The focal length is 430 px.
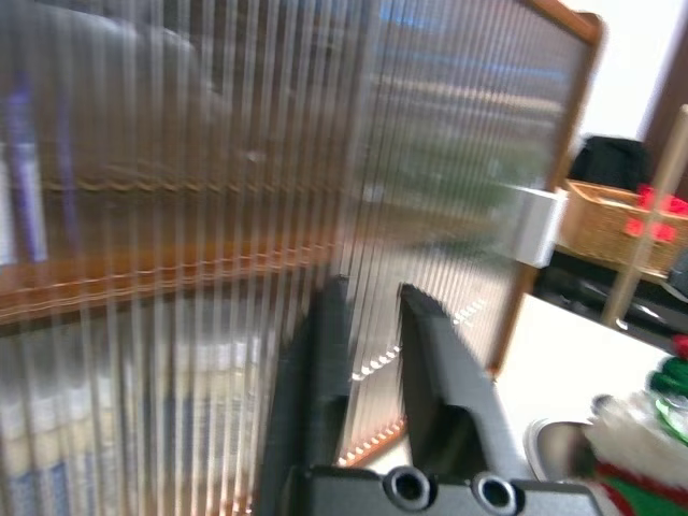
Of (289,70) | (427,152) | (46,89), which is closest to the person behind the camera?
(46,89)

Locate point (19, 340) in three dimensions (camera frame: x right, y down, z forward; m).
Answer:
(-0.084, 0.021, 0.109)

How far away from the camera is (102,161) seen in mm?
109

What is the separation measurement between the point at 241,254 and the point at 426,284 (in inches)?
4.19

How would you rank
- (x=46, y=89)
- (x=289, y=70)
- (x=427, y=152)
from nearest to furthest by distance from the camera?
(x=46, y=89) < (x=289, y=70) < (x=427, y=152)

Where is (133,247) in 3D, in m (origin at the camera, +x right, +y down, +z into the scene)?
(-0.060, -0.003, 0.120)

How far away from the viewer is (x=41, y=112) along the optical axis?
98mm

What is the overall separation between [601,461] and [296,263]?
0.666 feet

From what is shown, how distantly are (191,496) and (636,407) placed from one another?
0.226 m

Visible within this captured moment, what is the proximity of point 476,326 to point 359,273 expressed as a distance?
0.129 m

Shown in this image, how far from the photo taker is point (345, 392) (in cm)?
7.2

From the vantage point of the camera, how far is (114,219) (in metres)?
0.115

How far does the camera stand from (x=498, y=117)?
0.211m

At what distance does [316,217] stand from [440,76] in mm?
79

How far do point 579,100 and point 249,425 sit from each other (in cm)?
28.7

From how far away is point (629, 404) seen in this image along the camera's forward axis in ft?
0.741

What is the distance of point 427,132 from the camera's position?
7.12 inches

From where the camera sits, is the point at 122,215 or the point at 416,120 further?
the point at 416,120

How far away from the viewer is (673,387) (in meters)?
0.218

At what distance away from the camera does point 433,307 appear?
105mm

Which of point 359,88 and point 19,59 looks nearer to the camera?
point 19,59

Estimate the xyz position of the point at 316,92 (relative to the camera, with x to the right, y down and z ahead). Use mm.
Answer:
(-9, -57, 144)

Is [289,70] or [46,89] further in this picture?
[289,70]
